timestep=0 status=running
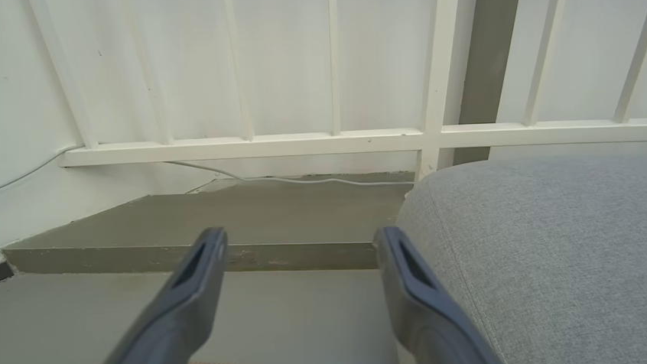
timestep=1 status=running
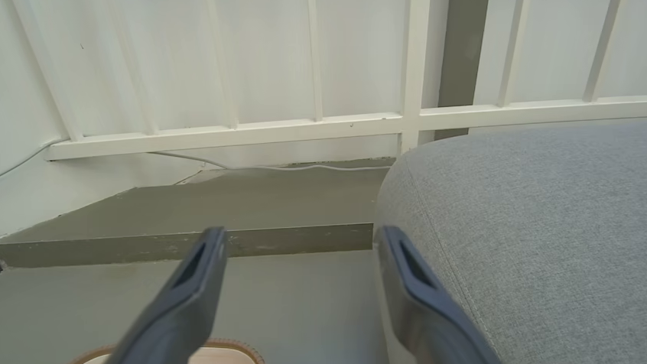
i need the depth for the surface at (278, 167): The camera is 108.8 centimetres from the surface at (278, 167).
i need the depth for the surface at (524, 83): That's 89.5 centimetres.
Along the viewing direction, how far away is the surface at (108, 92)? Depth: 91.8 centimetres.
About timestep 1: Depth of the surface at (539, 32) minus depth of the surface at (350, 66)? That's about -18.7 centimetres.
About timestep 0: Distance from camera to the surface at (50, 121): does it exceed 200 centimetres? no
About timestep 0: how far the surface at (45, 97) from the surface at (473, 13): My estimate is 102.8 centimetres.
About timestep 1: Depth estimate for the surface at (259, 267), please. Estimated at 81.2 centimetres.
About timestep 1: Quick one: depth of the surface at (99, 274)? Roughly 81.5 centimetres from the viewpoint.
